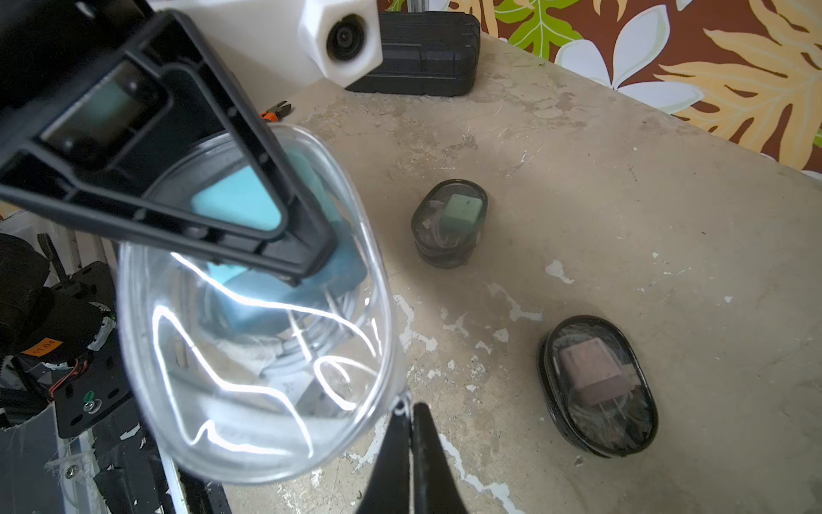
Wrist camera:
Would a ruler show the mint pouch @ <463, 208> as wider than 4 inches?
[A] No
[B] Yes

[A]

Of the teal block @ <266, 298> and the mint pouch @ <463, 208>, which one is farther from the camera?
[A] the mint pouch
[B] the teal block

[A]

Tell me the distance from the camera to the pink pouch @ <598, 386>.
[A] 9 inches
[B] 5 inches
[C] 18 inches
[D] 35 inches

[A]

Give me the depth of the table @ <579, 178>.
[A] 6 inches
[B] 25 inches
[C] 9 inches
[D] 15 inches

[D]

